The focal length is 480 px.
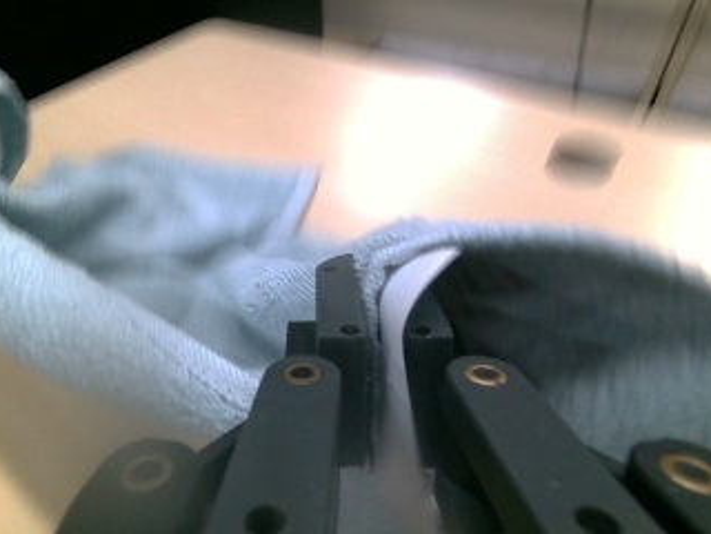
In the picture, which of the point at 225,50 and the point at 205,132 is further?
the point at 225,50

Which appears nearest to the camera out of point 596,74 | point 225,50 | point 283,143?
point 283,143

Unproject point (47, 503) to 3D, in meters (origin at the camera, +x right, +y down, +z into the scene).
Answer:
(-0.151, 0.116, 0.225)

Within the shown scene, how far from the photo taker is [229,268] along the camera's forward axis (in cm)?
29.2

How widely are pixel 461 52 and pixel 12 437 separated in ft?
5.146

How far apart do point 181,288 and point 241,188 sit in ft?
0.368

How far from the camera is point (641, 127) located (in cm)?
42.7

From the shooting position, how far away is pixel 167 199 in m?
0.341

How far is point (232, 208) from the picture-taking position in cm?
34.4

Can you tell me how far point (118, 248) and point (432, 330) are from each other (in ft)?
0.900

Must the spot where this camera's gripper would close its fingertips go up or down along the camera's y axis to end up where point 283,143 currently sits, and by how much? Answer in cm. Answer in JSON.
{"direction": "up", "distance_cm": 12.1}

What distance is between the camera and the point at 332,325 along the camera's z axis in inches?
3.24

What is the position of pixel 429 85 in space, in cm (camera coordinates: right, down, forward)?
(7.7, -18.9, 50.9)

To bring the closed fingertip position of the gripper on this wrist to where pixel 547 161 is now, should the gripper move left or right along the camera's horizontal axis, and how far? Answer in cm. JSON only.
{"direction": "right", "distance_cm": 15.4}

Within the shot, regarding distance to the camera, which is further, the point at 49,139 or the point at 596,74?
the point at 596,74

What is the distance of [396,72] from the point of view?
1.754ft

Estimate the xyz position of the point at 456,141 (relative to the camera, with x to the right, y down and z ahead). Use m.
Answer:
(0.087, -0.110, 0.429)

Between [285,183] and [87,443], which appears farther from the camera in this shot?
[285,183]

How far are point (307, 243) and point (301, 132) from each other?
16.9 centimetres

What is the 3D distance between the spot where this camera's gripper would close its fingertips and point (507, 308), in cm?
5.5

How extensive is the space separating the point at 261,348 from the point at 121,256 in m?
0.121

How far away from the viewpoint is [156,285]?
0.282 meters

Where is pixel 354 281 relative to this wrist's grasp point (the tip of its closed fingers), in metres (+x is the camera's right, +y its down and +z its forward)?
(-0.001, -0.003, -0.012)

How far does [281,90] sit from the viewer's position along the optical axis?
20.64 inches

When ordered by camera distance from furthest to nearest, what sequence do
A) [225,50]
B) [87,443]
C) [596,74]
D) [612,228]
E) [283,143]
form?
1. [596,74]
2. [225,50]
3. [283,143]
4. [612,228]
5. [87,443]

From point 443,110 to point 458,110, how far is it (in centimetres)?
1.4

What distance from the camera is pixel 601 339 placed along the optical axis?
14.2 cm
